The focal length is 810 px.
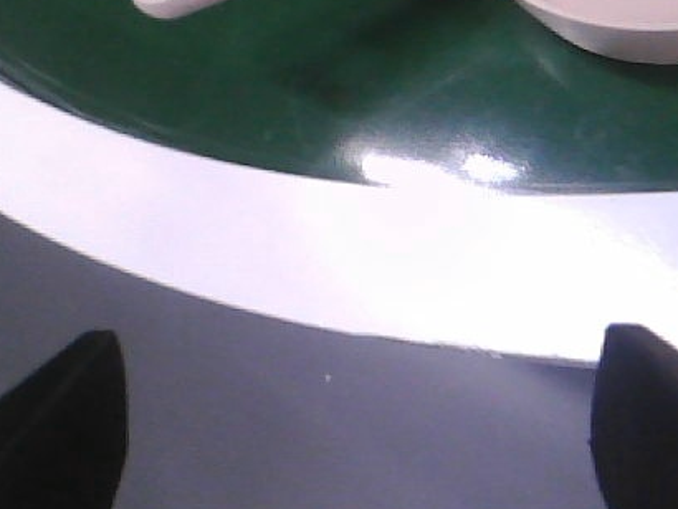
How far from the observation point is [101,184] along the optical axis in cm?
37.4

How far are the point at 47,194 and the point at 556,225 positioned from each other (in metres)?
0.236

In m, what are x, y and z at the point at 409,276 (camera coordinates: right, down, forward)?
(0.026, 0.008, 0.303)

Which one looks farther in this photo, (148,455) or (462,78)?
(148,455)

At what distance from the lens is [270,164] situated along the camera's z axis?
0.382 metres

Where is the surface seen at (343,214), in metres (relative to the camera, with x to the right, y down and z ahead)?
(0.001, -0.016, 0.319)

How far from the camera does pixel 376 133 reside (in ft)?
1.187

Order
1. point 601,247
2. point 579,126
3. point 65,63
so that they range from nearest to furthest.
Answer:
point 601,247 → point 579,126 → point 65,63

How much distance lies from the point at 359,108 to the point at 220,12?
0.100 metres

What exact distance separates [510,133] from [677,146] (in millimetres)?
65

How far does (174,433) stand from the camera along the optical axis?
103.1cm

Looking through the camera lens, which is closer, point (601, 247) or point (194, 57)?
point (601, 247)

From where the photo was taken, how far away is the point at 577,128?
1.058ft

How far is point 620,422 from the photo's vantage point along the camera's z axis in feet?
0.365

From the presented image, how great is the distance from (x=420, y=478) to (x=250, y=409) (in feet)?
0.718

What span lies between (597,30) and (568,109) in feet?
0.148

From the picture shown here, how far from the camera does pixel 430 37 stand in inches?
14.06

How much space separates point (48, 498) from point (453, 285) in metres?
0.215

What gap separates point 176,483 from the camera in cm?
104.5

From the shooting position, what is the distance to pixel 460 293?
0.293 m

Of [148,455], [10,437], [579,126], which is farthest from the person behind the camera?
[148,455]

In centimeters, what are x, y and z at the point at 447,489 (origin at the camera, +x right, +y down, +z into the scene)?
(12.5, 27.2, 98.1)

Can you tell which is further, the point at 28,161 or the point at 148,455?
the point at 148,455
